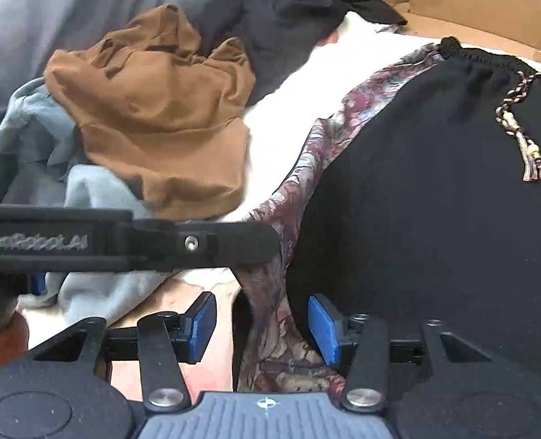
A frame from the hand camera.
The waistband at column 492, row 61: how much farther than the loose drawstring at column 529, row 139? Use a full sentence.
Compared with the loose drawstring at column 529, row 139, the waistband at column 492, row 61 is farther from the lens by 75mm.
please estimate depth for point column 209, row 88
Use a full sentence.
Point column 209, row 88 appears at a camera distance of 455mm.
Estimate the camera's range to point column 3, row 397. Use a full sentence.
Looking through the camera, point column 3, row 397 is about 45mm away.
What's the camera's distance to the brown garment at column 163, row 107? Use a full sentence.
From the lens, the brown garment at column 163, row 107 is about 399mm away.
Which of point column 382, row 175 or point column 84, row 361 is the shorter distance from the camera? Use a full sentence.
Of point column 84, row 361 and point column 382, row 175, the one nearer the lens is point column 84, row 361.
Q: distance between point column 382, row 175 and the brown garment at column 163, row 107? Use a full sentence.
Taking depth into account, point column 382, row 175 and the brown garment at column 163, row 107 are 277mm apart.
